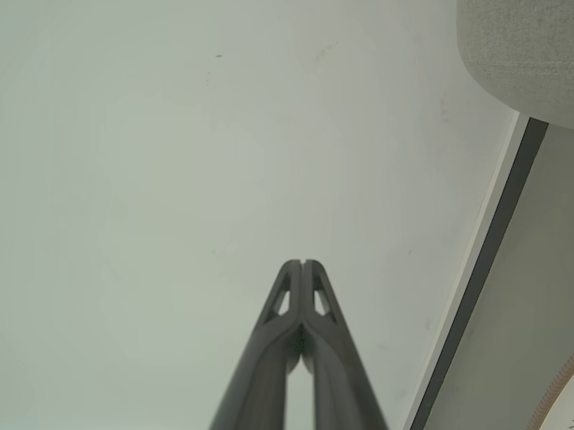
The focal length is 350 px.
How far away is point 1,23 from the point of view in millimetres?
543

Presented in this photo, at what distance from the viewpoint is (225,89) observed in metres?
0.589

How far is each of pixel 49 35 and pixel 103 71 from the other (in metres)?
0.089

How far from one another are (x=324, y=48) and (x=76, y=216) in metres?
0.545

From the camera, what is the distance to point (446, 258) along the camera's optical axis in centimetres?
72.7

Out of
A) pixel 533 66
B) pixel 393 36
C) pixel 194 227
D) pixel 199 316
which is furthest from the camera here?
pixel 199 316

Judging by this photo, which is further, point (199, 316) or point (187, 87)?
point (199, 316)

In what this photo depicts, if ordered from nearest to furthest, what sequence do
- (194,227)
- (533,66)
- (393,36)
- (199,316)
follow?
(533,66) → (393,36) → (194,227) → (199,316)

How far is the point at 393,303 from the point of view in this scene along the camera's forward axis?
77.3 cm

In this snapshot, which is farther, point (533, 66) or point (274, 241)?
point (274, 241)

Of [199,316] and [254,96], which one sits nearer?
[254,96]

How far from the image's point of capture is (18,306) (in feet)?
2.442

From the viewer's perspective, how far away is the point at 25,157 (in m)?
0.624

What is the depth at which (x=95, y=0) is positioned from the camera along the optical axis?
21.08 inches

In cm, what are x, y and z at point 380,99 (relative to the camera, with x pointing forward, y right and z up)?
(59.6, 16.0, 19.7)

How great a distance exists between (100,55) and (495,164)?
0.715m

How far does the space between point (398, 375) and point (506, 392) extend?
0.948 ft

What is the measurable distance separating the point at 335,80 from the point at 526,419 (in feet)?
2.357

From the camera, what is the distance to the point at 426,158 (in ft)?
2.094

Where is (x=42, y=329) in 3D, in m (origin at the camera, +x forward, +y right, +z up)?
(0.771, -0.558, -0.260)

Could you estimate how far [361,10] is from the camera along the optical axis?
54.4 cm

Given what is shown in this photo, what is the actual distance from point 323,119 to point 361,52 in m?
0.120

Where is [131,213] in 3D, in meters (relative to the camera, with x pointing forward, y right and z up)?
(0.672, -0.297, 0.001)
